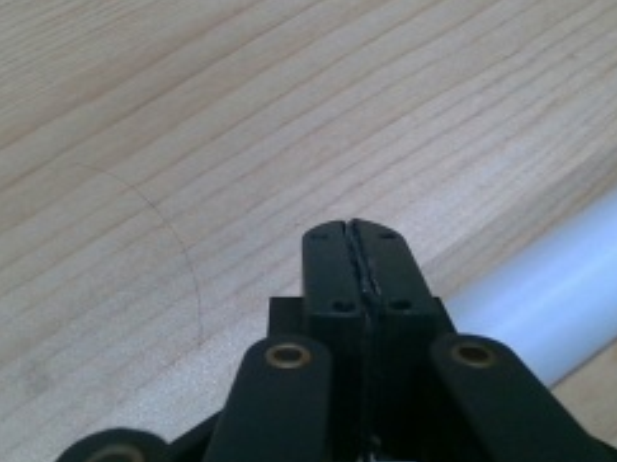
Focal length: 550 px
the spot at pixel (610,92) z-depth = 15 cm
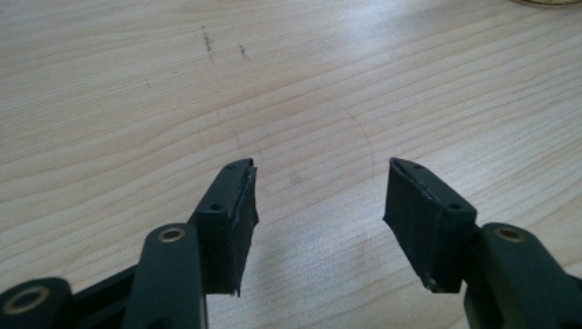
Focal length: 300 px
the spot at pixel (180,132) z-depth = 17 cm
